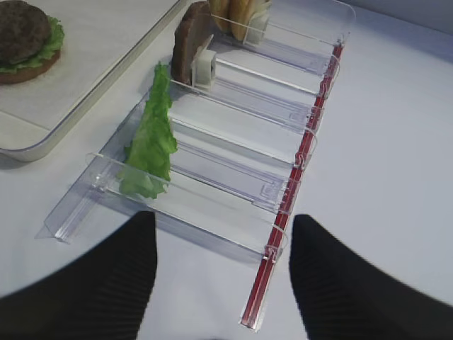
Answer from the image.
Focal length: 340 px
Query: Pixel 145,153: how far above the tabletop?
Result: Approximately 53 mm.
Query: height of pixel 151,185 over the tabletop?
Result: Approximately 33 mm.
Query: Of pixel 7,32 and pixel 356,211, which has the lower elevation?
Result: Pixel 356,211.
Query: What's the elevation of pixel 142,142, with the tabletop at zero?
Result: Approximately 56 mm.
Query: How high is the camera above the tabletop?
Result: Approximately 285 mm.
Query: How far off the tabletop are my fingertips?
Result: Approximately 172 mm.
